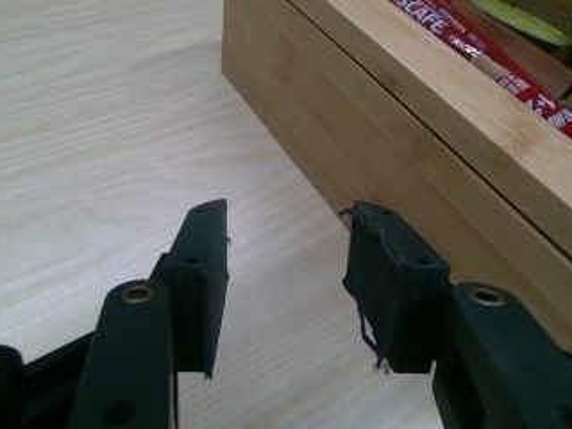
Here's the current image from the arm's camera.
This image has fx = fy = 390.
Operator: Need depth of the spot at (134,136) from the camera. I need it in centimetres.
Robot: 20.8cm.
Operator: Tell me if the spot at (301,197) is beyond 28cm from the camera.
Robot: No.
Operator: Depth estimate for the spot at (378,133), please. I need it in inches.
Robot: 6.0in.
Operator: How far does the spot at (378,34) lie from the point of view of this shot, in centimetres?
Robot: 13.9cm.
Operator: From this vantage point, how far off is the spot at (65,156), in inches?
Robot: 7.6in.
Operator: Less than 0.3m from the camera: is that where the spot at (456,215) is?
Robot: Yes.
